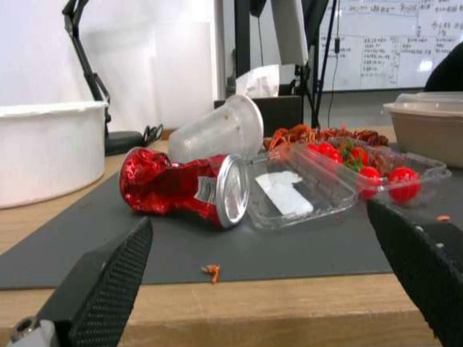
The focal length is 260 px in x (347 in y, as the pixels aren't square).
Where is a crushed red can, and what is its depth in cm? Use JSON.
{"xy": [209, 186], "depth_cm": 24.2}
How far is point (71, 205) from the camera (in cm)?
32.5
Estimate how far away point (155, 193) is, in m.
0.27
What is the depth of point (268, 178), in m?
0.36
